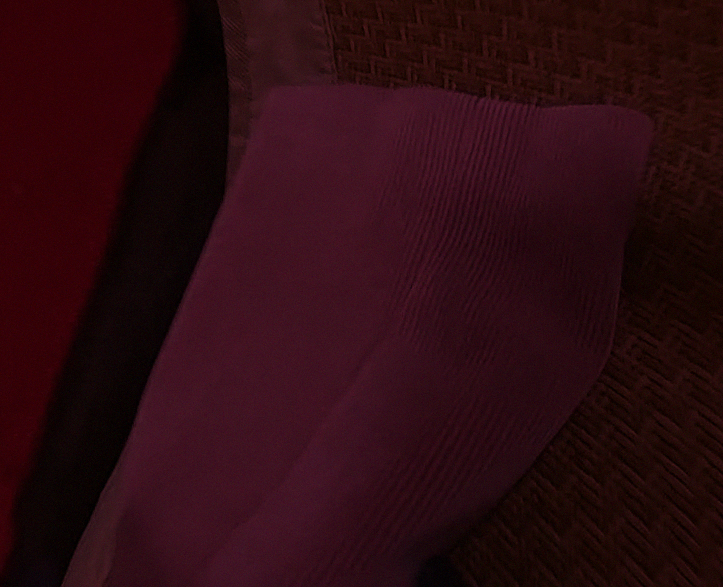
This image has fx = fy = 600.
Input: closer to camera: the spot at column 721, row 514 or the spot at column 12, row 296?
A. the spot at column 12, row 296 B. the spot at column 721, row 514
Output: B
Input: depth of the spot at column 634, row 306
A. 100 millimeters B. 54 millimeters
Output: A
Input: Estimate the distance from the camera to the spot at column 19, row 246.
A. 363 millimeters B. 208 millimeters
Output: B
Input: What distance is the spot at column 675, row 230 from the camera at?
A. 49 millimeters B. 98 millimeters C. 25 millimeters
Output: B
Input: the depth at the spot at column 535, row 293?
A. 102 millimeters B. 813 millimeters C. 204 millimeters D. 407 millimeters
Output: A
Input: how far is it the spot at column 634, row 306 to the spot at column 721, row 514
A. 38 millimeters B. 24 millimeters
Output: A
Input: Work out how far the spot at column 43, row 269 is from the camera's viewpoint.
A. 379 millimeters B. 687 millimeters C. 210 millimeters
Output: C
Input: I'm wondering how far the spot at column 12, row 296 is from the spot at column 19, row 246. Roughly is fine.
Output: 21 millimeters
